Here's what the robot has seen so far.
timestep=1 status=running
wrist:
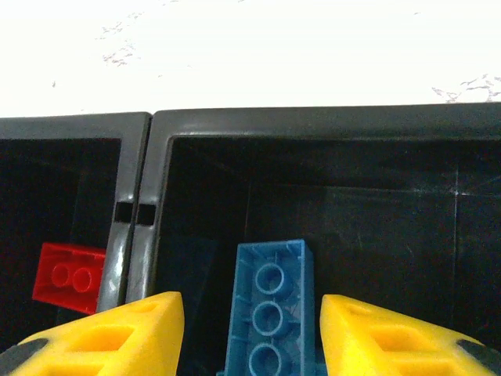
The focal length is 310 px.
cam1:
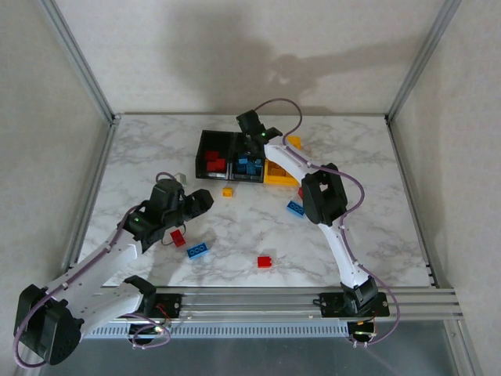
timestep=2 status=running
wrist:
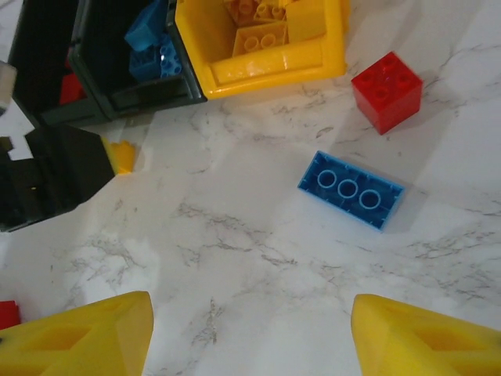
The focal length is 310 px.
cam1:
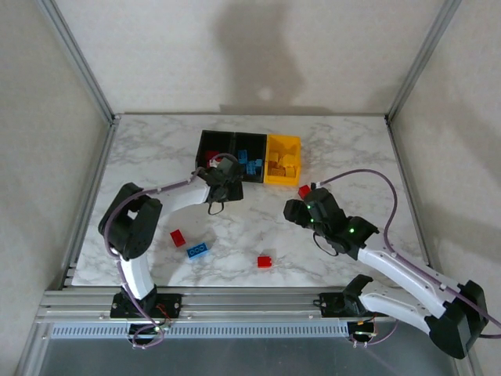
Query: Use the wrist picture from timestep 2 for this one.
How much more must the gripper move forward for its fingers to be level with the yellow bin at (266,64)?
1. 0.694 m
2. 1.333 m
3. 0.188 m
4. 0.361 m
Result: 3.
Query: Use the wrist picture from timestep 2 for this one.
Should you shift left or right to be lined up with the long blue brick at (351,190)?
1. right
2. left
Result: 1.
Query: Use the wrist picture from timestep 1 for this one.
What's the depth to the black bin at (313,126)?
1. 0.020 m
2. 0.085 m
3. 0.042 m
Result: 2.
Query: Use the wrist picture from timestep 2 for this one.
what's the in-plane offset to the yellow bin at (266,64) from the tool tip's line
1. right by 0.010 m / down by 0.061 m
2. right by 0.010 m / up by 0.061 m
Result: 2.
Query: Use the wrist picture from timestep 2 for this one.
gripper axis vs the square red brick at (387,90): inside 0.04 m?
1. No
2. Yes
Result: 1.
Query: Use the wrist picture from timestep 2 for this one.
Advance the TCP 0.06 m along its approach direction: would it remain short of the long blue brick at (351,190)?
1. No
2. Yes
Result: 2.
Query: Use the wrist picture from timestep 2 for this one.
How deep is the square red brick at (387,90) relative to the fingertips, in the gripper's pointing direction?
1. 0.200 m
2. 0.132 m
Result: 2.
